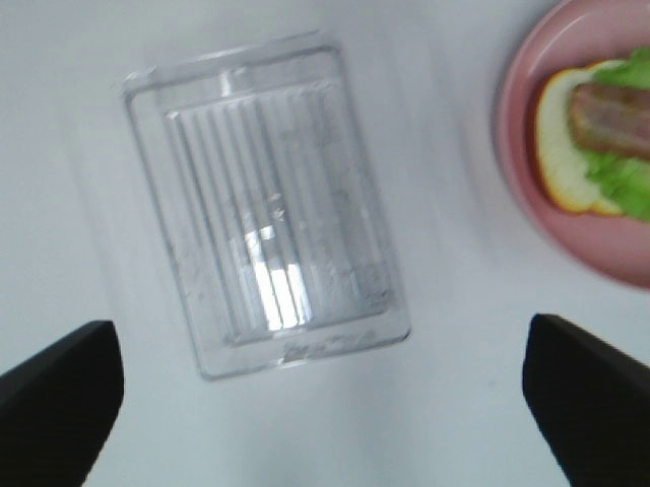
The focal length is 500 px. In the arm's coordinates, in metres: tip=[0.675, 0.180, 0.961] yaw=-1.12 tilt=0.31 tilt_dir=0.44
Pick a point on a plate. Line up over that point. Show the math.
Plate: pixel (581, 32)
Where the gripper would land: (314, 250)
Offset right in the picture ≈ 0.176 m
Offset up in the picture ≈ 0.150 m
Picture right, in the arm's axes = (cos(yaw), sin(yaw)) = (cos(-1.12), sin(-1.12)) = (0.436, -0.900)
Picture up, in the arm's axes = (-sin(yaw), cos(yaw)) = (0.900, 0.436)
Move = offset right × picture right + offset up × picture up = 0.176 × (0.436, -0.900) + 0.150 × (0.900, 0.436) = (0.212, -0.093) m
Target = tip + move = (0.675, 0.180) + (0.212, -0.093) = (0.887, 0.087) m
Distance to move = √(0.212² + (-0.093)²) = 0.232 m
Lined up already (within 0.02 m)? 0.232 ≥ 0.02, so no
